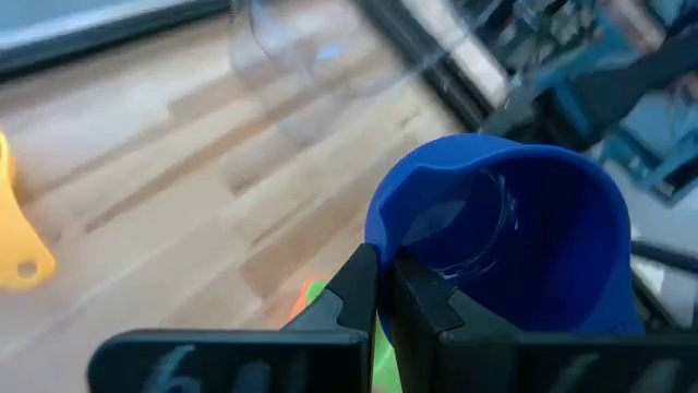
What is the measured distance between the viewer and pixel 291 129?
1.299 feet

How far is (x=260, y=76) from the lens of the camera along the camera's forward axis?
404mm

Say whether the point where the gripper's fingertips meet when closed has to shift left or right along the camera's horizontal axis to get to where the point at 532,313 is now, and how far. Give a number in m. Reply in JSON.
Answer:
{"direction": "right", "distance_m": 0.052}

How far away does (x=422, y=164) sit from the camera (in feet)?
0.324

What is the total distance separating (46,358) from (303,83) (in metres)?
0.347

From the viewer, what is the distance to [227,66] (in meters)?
0.390

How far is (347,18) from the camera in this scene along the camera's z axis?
507 mm

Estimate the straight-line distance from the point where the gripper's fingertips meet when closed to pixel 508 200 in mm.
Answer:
60

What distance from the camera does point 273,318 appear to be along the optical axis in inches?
12.47

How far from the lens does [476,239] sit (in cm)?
14.0

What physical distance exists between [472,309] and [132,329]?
0.303 meters

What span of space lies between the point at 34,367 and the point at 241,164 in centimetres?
21.8

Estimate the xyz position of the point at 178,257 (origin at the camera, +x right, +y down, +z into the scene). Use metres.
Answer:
(-0.148, 0.049, 0.301)

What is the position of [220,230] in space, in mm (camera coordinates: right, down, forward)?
(-120, 28, 324)

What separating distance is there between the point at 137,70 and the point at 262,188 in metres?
0.167

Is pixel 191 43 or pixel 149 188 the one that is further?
pixel 191 43

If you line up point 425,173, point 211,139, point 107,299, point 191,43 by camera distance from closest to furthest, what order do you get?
point 425,173 < point 107,299 < point 211,139 < point 191,43

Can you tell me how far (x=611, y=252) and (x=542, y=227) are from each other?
2.4 cm

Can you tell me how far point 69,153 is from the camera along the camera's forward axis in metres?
0.293

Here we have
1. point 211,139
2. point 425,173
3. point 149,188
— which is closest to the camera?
point 425,173

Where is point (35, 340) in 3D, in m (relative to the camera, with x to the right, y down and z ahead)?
(-0.220, 0.097, 0.243)

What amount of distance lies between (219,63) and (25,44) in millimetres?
160

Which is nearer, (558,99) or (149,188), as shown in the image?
(149,188)

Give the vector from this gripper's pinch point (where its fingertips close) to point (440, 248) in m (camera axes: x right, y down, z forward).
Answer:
(0.025, 0.000, 0.030)

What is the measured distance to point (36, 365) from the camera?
23.9 centimetres

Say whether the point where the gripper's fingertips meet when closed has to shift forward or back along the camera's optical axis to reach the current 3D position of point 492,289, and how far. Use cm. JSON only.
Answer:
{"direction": "forward", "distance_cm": 2.4}

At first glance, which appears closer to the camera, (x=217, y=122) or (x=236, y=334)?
(x=236, y=334)
